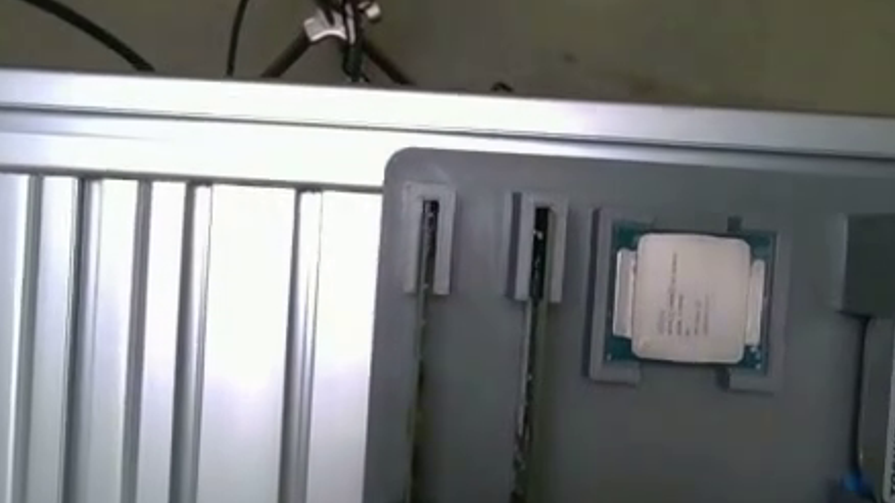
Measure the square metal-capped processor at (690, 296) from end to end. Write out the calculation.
Actual size ≈ 5.1 cm
Endpoints: (612, 292), (765, 301)
Size in the image = √((765 - 612)² + (301 - 292)²) = 153 px
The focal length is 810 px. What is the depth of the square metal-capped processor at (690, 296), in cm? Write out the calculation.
Distance = focal length · actual size / size in the image = 810 · 5.1 / 153 = 27.0 cm
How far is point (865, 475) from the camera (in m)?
0.26
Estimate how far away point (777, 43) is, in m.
1.16
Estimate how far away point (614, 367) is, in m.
0.27
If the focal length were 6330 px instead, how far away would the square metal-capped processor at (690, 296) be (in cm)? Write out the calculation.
Distance = focal length · actual size / size in the image = 6330 · 5.1 / 153 = 211.0 cm
